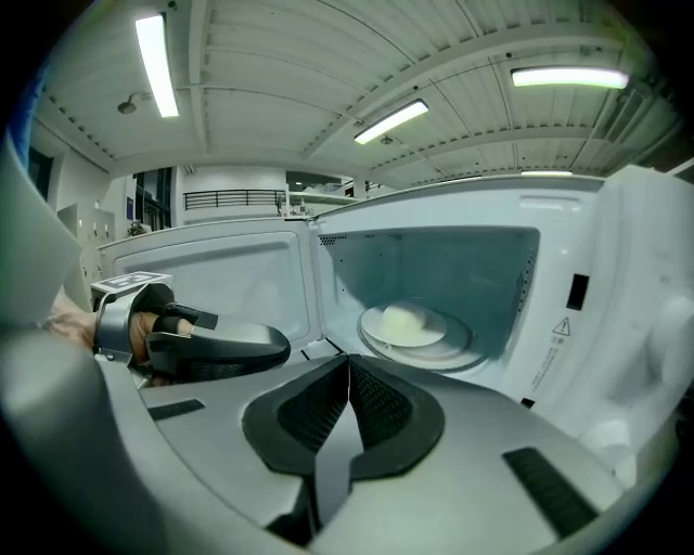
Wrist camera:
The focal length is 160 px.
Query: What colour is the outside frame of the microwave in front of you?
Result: The microwave's frame is white.
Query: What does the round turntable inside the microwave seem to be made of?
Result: Clear glass
Query: Please report the distance between the lens and the door at 217,271.
Result: 19.6 cm
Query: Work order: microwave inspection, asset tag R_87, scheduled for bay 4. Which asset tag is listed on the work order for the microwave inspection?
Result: The asset tag listed is R_87.
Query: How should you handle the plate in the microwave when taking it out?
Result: Grip the rim gently and keep it level.
Query: I'd like the distance from the camera to the point at 338,239.
Result: 29.8 cm
Query: what depth is the point at 362,391 at
Result: 8.5 cm
